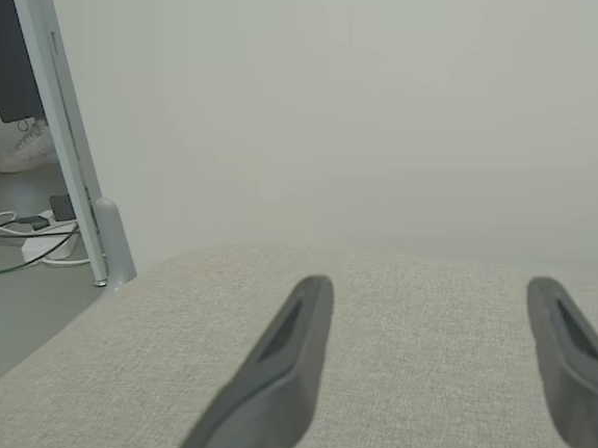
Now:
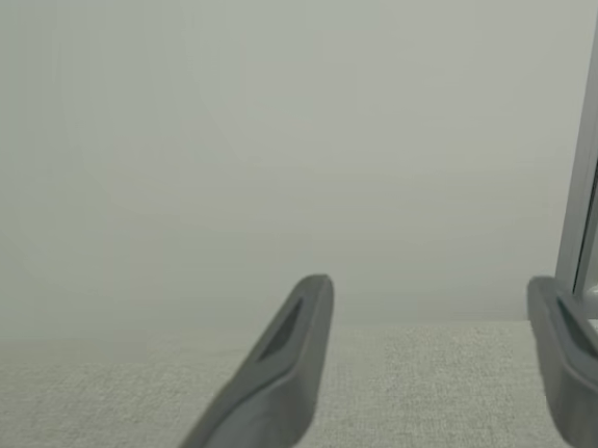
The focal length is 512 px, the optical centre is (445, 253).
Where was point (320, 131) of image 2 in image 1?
[509, 106]
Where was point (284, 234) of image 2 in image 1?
[465, 192]
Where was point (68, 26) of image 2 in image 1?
[323, 11]
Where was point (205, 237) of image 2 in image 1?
[401, 189]
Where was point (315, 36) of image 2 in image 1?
[518, 25]
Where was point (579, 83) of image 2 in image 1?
out of view
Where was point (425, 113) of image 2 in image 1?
out of view
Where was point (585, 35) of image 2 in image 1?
out of view
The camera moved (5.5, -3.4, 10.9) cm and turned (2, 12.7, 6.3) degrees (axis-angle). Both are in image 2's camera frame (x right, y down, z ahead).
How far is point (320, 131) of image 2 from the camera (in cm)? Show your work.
Match in image 1: (509, 106)
Lens distortion: small
Corrected for the turn = (509, 106) rotated by (-2, -12.7, -6.3) degrees = (380, 125)
Disparity in x = 380 - 320 = 60 px
Pixels from centre = 380 - 445 = -65 px
Depth = (focal length * move right - pixels from centre * move ahead) / disparity = (512 * 5.5 - (-65) * 10.9) / 60 = (2816 - (-708.5)) / 60 = 3524.5 / 60 = 58.7 cm
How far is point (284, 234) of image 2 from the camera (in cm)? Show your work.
Match in image 1: (465, 192)
Lens distortion: small
Corrected for the turn = (465, 192) rotated by (-2, -12.7, -6.3) degrees = (345, 214)
Disparity in x = 345 - 284 = 61 px
Pixels from centre = 345 - 445 = -100 px
Depth = (focal length * move right - pixels from centre * move ahead) / disparity = (512 * 5.5 - (-100) * 10.9) / 61 = (2816 - (-1090)) / 61 = 3906 / 61 = 64.0 cm
